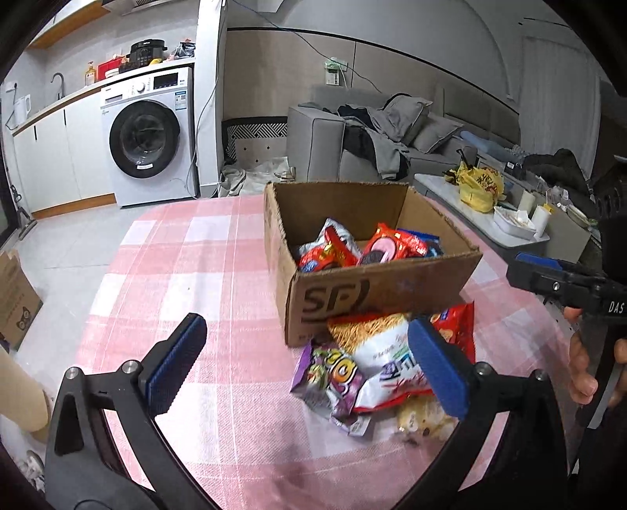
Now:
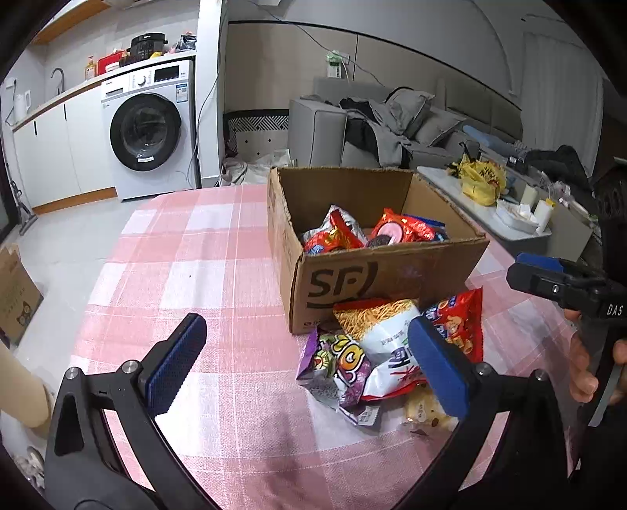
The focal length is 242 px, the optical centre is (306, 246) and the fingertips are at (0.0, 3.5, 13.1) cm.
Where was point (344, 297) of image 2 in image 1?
[338, 312]
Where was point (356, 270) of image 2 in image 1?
[348, 287]
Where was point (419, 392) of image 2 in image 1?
[412, 402]
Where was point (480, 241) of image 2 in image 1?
[473, 255]
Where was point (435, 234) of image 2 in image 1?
[428, 248]
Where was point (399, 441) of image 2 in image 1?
[391, 450]
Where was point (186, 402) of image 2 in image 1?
[185, 411]
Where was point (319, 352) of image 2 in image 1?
[312, 366]
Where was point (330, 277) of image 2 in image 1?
[323, 294]
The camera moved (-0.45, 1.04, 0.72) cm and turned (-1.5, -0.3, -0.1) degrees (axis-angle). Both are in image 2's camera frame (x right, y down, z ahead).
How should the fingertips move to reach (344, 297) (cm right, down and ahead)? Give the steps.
Match in image 1: (338, 312)
Lens distortion: small
Corrected for the turn = (338, 312) rotated by (1.5, 0.3, 0.1) degrees = (339, 305)
Parallax in y = 305 - 297 = 8 px, too small to triangulate
Depth by eye ~ 23.5 cm
Right of the camera ~ 3.8 cm
Down from the camera ~ 5.1 cm
Offset = (right, down, depth) - fingertips = (3.8, 5.1, 23.5) - (0.0, 3.5, 13.1) = (3.8, 1.6, 10.4) cm
Between the fingers? no
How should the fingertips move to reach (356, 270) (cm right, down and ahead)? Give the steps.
Match in image 1: (348, 287)
Lens distortion: small
Corrected for the turn = (348, 287) rotated by (1.5, 0.3, 0.1) degrees = (349, 281)
Parallax in y = 281 - 270 = 11 px
Pixels from centre = 281 - 246 = 35 px
Depth = (focal length * move down - pixels from centre * move ahead) / parallax = (242 * 1.04 - 35 * 0.72) / 11 = (251.68 - 25.2) / 11 = 226.48 / 11 = 20.6 cm
Right of the camera = (x - centre x) * depth / focal length = (356 - 306) * 20.6 / 242 = 4.3 cm
Down from the camera = (y - centre y) * depth / focal length = (270 - 246) * 20.6 / 242 = 2.0 cm
Offset = (right, down, depth) - fingertips = (4.3, 2.0, 20.6) - (0.0, 3.5, 13.1) = (4.3, -1.5, 7.5) cm
Between the fingers? no
